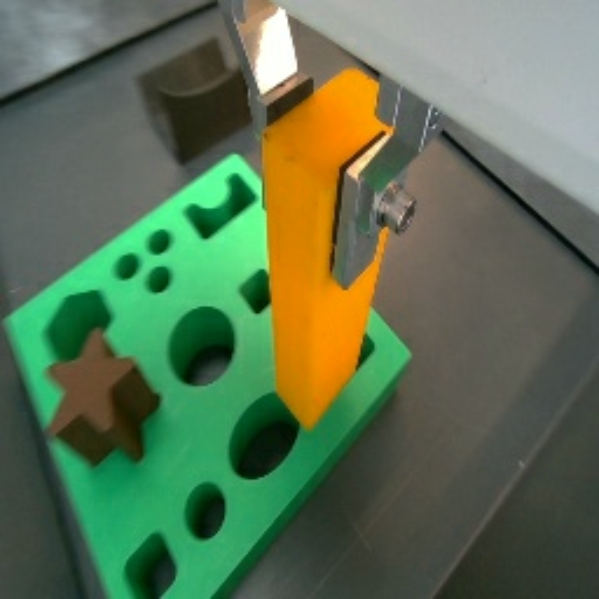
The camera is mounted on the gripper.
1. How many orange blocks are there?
There is one orange block.
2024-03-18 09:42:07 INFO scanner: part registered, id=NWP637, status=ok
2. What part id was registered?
NWP637
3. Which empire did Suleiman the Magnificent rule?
The Ottoman Empire
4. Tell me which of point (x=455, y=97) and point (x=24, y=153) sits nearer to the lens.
Point (x=455, y=97) sits closer.
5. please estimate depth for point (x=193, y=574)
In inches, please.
Somewhere near 8.6 inches.
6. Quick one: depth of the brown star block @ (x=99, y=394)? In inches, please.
I'd estimate 8.4 inches.
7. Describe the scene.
A metal gripper holds a long orange block above a green board with holes of various shapes. A brown star-shaped piece sits on the board, and another dark brown block with a curved notch lies behind it on a dark grey surface.
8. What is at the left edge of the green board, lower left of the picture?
A brown star-shaped block
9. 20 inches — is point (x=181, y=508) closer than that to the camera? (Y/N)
Y
